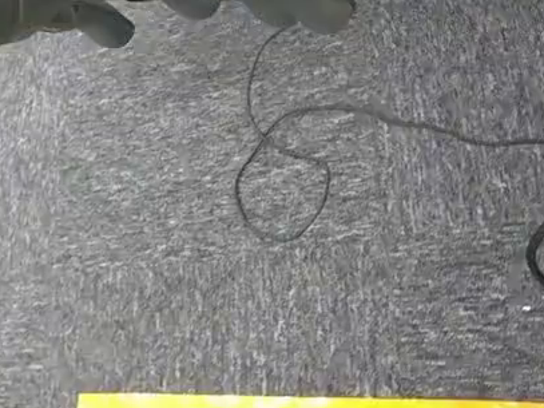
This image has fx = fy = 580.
<question>quick q: the point at (211, 396) under 1 m from the cam?</question>
<answer>yes</answer>
<question>From this vantage point, how far off is the point at (393, 67) in metres?</question>
<answer>0.687 m</answer>
<question>The point at (250, 125) vs the point at (306, 376): is the first one farther from the camera?</question>
<answer>yes</answer>
<question>How do the point at (70, 301) and the point at (253, 372) compare, which is closer to the camera?</question>
<answer>the point at (253, 372)</answer>
<question>How far off is the point at (452, 220) from whoever took this picture in metres?</question>
<answer>0.611 m</answer>
<question>Estimate the true distance between the point at (452, 220) and the point at (306, 376). [metres]</question>
<answer>0.224 m</answer>
